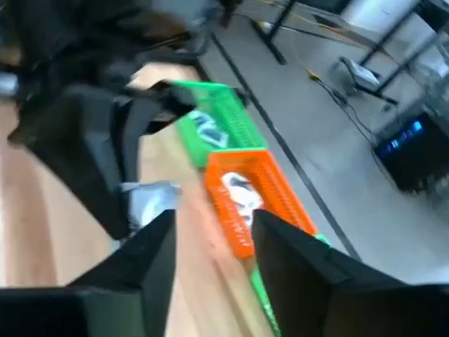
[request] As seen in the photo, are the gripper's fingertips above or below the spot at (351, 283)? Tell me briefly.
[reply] In the photo, the gripper's fingertips are above the spot at (351, 283).
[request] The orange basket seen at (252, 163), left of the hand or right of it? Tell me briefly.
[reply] Right, judging by the image.
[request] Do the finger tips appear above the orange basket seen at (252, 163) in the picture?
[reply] No.
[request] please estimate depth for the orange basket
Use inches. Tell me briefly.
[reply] I'd estimate 19.0 inches.
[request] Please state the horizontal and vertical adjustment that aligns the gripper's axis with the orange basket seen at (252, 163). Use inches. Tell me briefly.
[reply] You'd move 3.4 inches to the right and 4.2 inches down.
